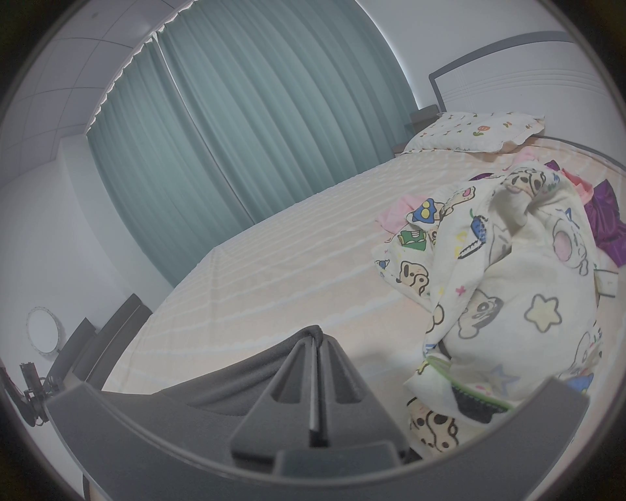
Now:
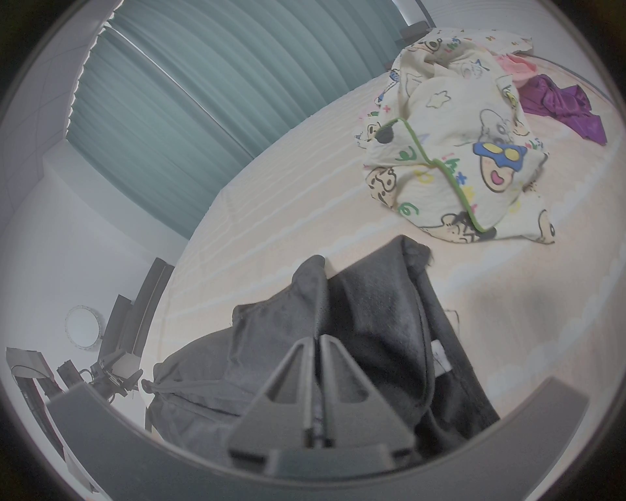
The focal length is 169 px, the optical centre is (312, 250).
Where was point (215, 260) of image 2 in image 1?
[184, 363]
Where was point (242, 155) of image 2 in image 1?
[242, 216]
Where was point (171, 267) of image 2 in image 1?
[147, 309]
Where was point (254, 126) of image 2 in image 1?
[259, 190]
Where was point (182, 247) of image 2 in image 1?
[165, 292]
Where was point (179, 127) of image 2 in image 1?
[188, 172]
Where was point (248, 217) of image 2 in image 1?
[230, 325]
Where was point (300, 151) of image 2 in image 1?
[302, 244]
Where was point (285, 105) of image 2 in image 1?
[292, 176]
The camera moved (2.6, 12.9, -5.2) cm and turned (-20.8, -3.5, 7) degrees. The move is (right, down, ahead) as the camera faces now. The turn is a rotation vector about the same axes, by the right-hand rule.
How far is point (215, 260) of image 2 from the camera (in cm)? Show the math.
Match in image 1: (184, 363)
Lens distortion: too large to triangulate
Estimated depth ≈ 39.5 cm
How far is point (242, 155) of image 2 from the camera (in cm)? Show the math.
Match in image 1: (242, 216)
Lens distortion: too large to triangulate
Estimated depth ≈ 137.1 cm
